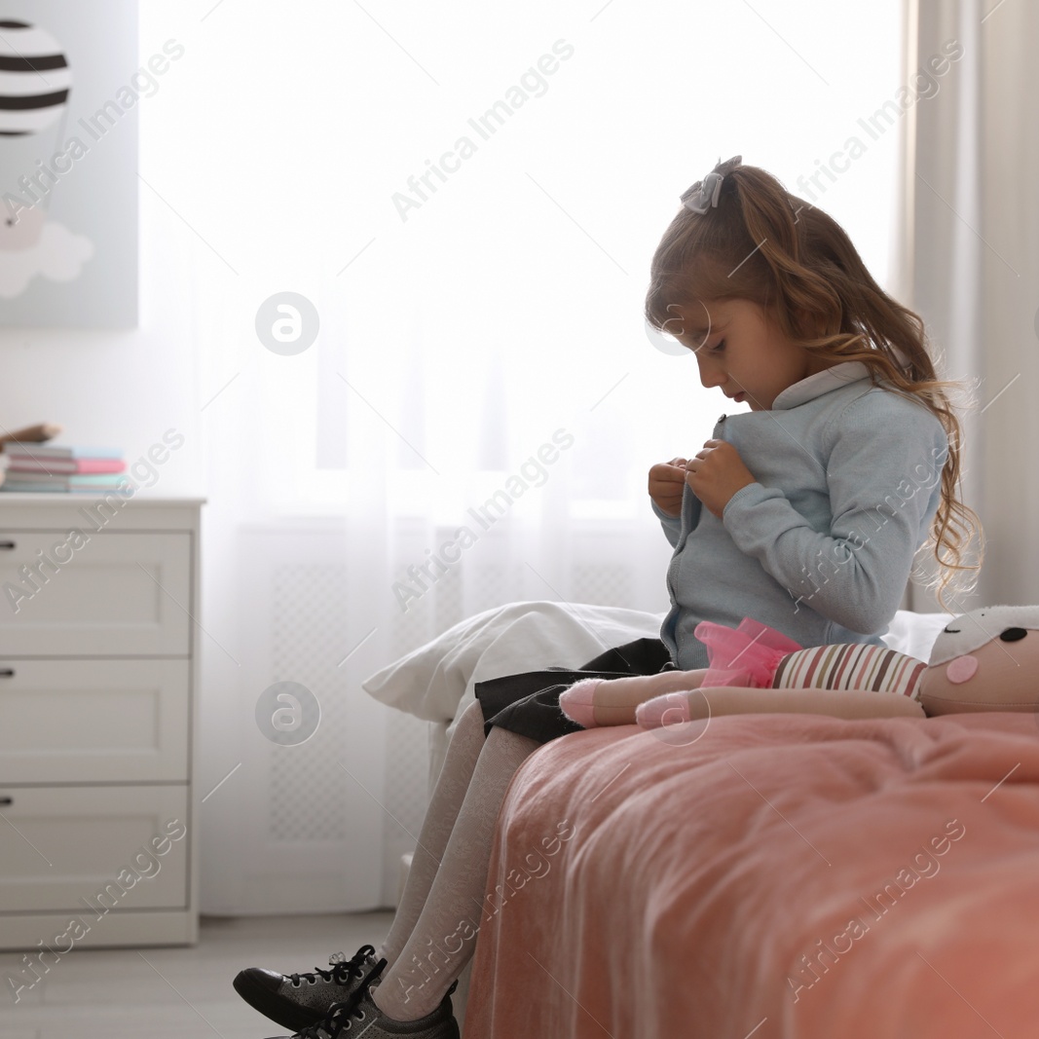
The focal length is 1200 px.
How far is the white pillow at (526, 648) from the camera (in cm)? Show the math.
Endpoints: (363, 688), (663, 618)
True span: about 39.4 cm
Span in the image = sqrt((663 - 363)^2 + (688 - 618)^2) = 308 px
Depth = focal length * true span / span in the image = 1200 * 39.4 / 308 = 153.5 cm
